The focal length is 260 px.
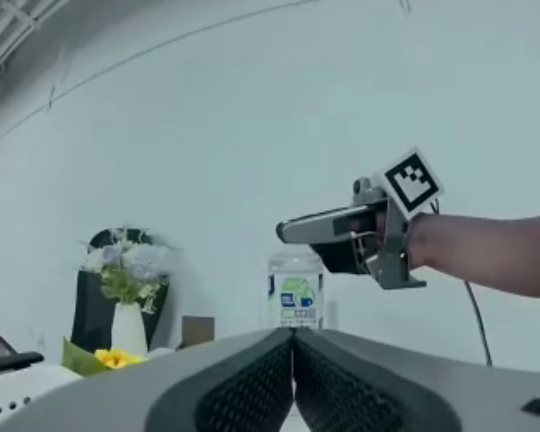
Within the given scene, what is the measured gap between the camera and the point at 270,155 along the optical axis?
96.1 centimetres

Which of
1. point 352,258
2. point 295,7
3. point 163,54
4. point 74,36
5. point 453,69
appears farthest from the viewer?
point 74,36

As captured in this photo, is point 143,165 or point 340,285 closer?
point 340,285

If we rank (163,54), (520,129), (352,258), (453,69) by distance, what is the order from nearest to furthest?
(352,258), (520,129), (453,69), (163,54)

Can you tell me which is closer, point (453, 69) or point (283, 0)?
point (453, 69)

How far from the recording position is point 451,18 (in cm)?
73.5

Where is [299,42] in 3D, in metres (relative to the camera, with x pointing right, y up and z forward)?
(0.114, 0.738, 0.960)

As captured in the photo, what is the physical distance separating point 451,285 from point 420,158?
2.160 ft

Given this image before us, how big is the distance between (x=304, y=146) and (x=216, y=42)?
0.744m

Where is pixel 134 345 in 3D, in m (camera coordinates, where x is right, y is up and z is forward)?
(-0.280, -0.267, 0.480)

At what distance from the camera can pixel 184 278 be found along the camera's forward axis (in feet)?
3.457

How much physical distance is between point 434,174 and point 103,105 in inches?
70.03

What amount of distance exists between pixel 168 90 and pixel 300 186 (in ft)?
2.834

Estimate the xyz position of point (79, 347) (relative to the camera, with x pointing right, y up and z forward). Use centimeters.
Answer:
(-83.3, -57.5, 94.6)

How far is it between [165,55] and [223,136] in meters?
0.694

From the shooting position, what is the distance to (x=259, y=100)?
0.998m

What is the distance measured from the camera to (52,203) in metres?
1.518

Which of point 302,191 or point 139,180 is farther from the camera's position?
point 139,180

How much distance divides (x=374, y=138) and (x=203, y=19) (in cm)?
112.9

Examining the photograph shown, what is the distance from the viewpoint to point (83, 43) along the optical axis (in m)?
1.652

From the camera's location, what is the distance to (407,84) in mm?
795

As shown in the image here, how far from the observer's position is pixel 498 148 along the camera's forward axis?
66.9 cm

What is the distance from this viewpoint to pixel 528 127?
2.053ft
